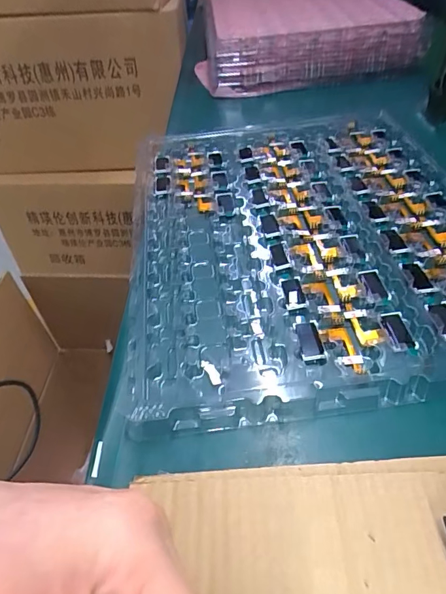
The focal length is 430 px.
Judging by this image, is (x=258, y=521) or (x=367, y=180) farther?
(x=367, y=180)

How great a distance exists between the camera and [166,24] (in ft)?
2.235

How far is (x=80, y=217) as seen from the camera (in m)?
0.871

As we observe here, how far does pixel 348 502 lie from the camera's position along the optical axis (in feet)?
0.694

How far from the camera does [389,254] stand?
0.346 meters

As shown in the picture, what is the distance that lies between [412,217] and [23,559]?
37.2cm

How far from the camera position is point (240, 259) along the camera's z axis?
0.361m

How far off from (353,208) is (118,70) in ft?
1.797

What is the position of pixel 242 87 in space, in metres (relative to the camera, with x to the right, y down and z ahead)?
(0.027, -0.298, 0.614)

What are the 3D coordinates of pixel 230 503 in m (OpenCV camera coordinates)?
(0.004, 0.104, 0.216)

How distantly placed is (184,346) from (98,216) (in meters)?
0.647

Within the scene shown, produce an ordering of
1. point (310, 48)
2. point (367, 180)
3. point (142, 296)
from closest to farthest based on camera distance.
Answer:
point (142, 296) < point (367, 180) < point (310, 48)

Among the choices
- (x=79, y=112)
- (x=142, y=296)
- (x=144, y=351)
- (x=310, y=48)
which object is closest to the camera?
(x=144, y=351)

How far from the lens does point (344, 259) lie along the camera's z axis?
346 millimetres

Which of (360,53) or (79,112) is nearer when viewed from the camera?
(360,53)

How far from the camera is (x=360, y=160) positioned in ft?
1.497

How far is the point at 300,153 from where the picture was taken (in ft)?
1.544

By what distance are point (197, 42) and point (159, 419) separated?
2.384ft

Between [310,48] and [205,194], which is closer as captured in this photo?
[205,194]

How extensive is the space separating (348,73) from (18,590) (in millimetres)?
695

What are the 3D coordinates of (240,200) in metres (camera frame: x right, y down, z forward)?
(0.017, -0.092, 0.408)

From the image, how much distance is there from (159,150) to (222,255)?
204 millimetres

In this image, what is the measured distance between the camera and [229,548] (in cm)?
20.3
